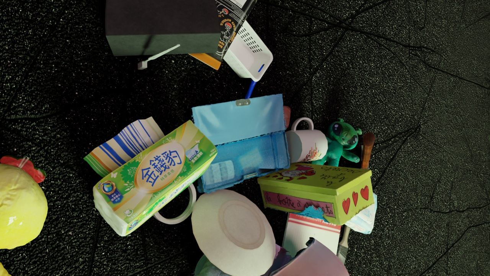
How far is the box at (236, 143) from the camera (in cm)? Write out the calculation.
Edge pixels: (199, 178), (289, 165)
Real size ≈ 19.2 cm
Apparent size = √((289 - 199)² + (178 - 165)²) = 91 px
Focal length ≈ 350 px
Distance = focal length · real size / apparent size = 350 · 19.2 / 91 = 73.8 cm
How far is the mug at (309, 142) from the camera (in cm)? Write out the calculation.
Edge pixels: (306, 117), (306, 161)
Real size ≈ 10.6 cm
Apparent size = 161 - 117 = 44 px
Distance = focal length · real size / apparent size = 350 · 10.6 / 44 = 84.3 cm
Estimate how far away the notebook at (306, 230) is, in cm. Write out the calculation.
Edge pixels: (283, 234), (339, 234)
Real size ≈ 14.3 cm
Apparent size = 339 - 283 = 56 px
Distance = focal length · real size / apparent size = 350 · 14.3 / 56 = 89.4 cm
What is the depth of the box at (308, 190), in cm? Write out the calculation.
Edge pixels: (259, 186), (373, 198)
Real size ≈ 24.2 cm
Apparent size = √((373 - 259)² + (198 - 186)²) = 115 px
Distance = focal length · real size / apparent size = 350 · 24.2 / 115 = 73.7 cm
